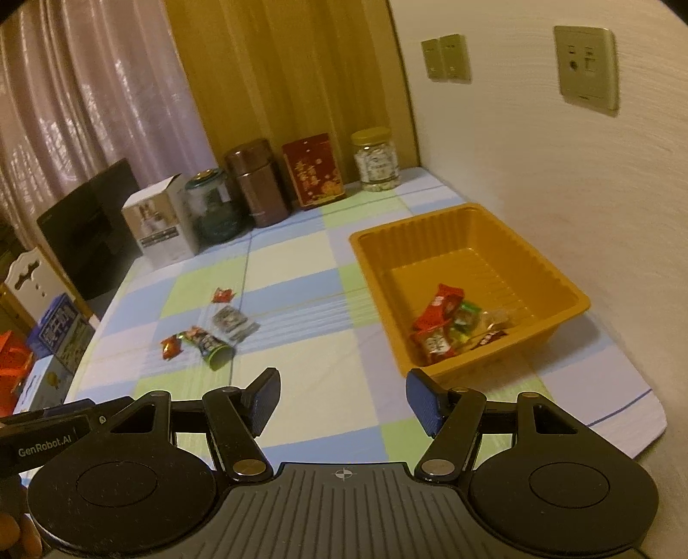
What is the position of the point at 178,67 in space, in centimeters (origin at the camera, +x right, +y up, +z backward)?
(-78.0, 108.6, -108.0)

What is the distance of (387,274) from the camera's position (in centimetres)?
47.5

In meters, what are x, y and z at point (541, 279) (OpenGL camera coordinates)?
(0.232, 0.021, -0.326)

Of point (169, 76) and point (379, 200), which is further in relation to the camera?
point (169, 76)

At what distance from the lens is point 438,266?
0.464m

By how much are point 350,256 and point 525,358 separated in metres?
0.332

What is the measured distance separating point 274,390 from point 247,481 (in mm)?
63

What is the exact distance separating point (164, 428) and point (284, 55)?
0.781 meters

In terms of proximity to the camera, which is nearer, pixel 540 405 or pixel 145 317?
pixel 540 405

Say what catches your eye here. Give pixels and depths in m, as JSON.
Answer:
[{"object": "checked tablecloth", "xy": [310, 370], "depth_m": 0.374}, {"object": "orange tray", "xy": [555, 316], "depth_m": 0.259}, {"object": "wall", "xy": [559, 194], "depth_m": 0.324}]

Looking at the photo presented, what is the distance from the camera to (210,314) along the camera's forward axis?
516mm

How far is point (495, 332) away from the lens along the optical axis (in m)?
0.329

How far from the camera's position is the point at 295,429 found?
31.5cm

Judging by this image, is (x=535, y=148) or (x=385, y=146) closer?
(x=535, y=148)

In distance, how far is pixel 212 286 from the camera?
1.913ft

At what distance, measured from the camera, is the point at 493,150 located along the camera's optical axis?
0.442 metres

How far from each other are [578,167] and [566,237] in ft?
0.325

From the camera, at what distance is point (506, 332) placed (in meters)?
0.339
